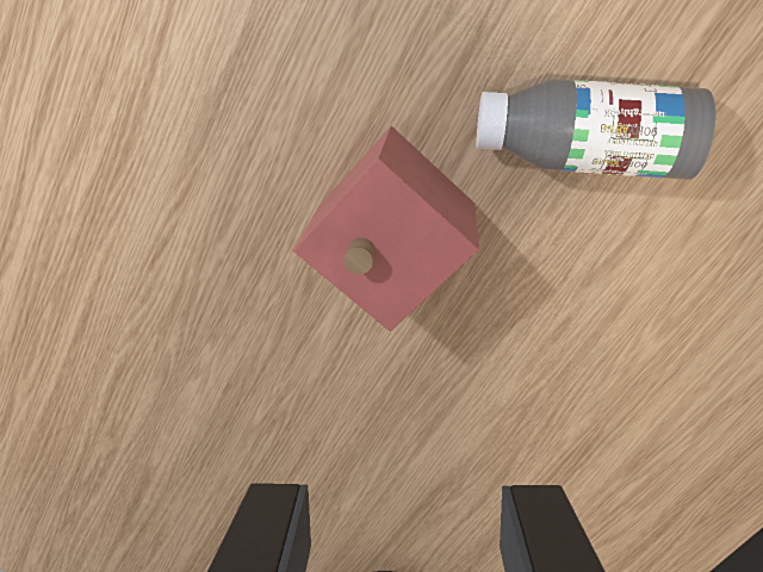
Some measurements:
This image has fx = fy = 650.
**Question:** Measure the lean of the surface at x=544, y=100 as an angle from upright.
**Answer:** about 39°

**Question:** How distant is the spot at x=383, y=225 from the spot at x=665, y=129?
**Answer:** about 15cm

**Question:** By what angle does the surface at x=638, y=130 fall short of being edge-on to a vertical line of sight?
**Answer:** about 78°

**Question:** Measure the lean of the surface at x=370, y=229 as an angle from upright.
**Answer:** about 90°

